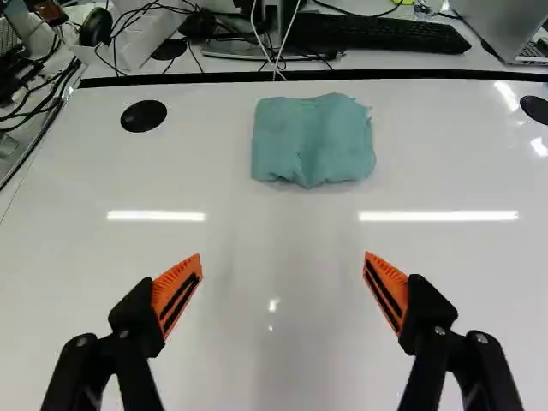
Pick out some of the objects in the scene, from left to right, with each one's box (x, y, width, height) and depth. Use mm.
- black headphones: [80, 7, 33, 40], 421 mm
- monitor stand: [201, 35, 133, 27], 470 mm
- teal folded cloth: [251, 93, 125, 95], 347 mm
- black keyboard: [287, 12, 184, 42], 459 mm

